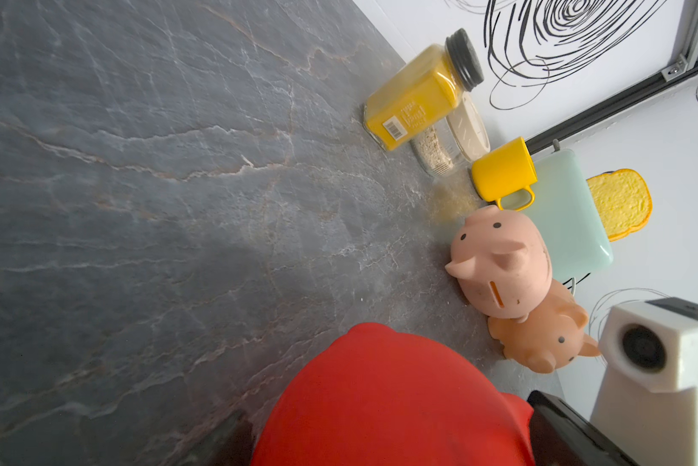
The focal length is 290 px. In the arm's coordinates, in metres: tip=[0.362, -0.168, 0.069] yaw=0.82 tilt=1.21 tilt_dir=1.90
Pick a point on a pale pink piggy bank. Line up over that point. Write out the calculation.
Pale pink piggy bank: at (499, 265)
Going straight down, the gripper lands at: (388, 413)
Offset right in the picture ≈ 0.180 m
Offset up in the picture ≈ 0.123 m
Picture right, in the arm's axes = (cos(yaw), sin(yaw)) = (cos(0.82), sin(0.82)) = (0.682, 0.731)
Picture up, in the arm's axes = (-sin(yaw), cos(yaw)) = (-0.731, 0.682)
Move = offset right × picture right + offset up × picture up = 0.180 × (0.682, 0.731) + 0.123 × (-0.731, 0.682) = (0.033, 0.215) m
New position = tip + move = (0.362, -0.168) + (0.033, 0.215) = (0.395, 0.047) m
Length of the move = √(0.033² + 0.215²) = 0.218 m
Lined up already (within 0.02 m)? 0.218 ≥ 0.02, so no
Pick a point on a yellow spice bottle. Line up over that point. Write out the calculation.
Yellow spice bottle: at (423, 92)
Going straight down, the gripper lands at: (388, 413)
Offset right in the picture ≈ 0.051 m
Offset up in the picture ≈ 0.225 m
Picture right, in the arm's axes = (cos(yaw), sin(yaw)) = (cos(0.82), sin(0.82)) = (0.682, 0.731)
Picture up, in the arm's axes = (-sin(yaw), cos(yaw)) = (-0.731, 0.682)
Move = offset right × picture right + offset up × picture up = 0.051 × (0.682, 0.731) + 0.225 × (-0.731, 0.682) = (-0.130, 0.191) m
New position = tip + move = (0.362, -0.168) + (-0.130, 0.191) = (0.232, 0.023) m
Length of the move = √((-0.130)² + 0.191²) = 0.231 m
Lined up already (within 0.02 m)? 0.231 ≥ 0.02, so no
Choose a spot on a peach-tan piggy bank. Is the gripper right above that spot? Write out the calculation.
Peach-tan piggy bank: at (545, 341)
Going straight down, the gripper lands at: (388, 413)
Offset right in the picture ≈ 0.290 m
Offset up in the picture ≈ 0.073 m
Picture right, in the arm's axes = (cos(yaw), sin(yaw)) = (cos(0.82), sin(0.82)) = (0.682, 0.731)
Picture up, in the arm's axes = (-sin(yaw), cos(yaw)) = (-0.731, 0.682)
Move = offset right × picture right + offset up × picture up = 0.290 × (0.682, 0.731) + 0.073 × (-0.731, 0.682) = (0.144, 0.262) m
New position = tip + move = (0.362, -0.168) + (0.144, 0.262) = (0.506, 0.094) m
Length of the move = √(0.144² + 0.262²) = 0.299 m
Lined up (within 0.02 m)? 0.299 ≥ 0.02, so no
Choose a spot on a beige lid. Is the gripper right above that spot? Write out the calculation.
Beige lid: at (465, 123)
Going straight down, the gripper lands at: (388, 413)
Offset right in the picture ≈ 0.133 m
Offset up in the picture ≈ 0.264 m
Picture right, in the arm's axes = (cos(yaw), sin(yaw)) = (cos(0.82), sin(0.82)) = (0.682, 0.731)
Picture up, in the arm's axes = (-sin(yaw), cos(yaw)) = (-0.731, 0.682)
Move = offset right × picture right + offset up × picture up = 0.133 × (0.682, 0.731) + 0.264 × (-0.731, 0.682) = (-0.102, 0.277) m
New position = tip + move = (0.362, -0.168) + (-0.102, 0.277) = (0.260, 0.109) m
Length of the move = √((-0.102)² + 0.277²) = 0.295 m
Lined up (within 0.02 m)? 0.295 ≥ 0.02, so no
